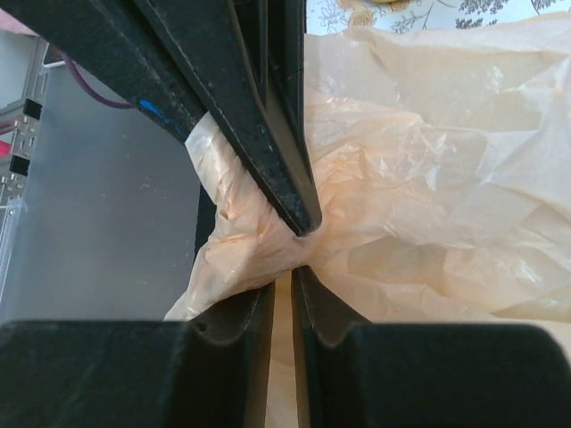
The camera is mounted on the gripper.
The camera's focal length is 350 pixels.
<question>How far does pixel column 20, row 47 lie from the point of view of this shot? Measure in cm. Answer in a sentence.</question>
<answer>The distance between the lens and pixel column 20, row 47 is 66.5 cm.</answer>
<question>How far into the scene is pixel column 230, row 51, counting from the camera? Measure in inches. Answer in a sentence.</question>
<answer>Looking through the camera, pixel column 230, row 51 is about 2.6 in away.</answer>
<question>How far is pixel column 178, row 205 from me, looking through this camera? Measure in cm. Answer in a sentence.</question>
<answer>Measured from the camera, pixel column 178, row 205 is 41.5 cm away.</answer>
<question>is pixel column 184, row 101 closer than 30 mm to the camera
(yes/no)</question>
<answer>no</answer>
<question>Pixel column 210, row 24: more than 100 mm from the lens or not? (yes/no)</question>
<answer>no</answer>
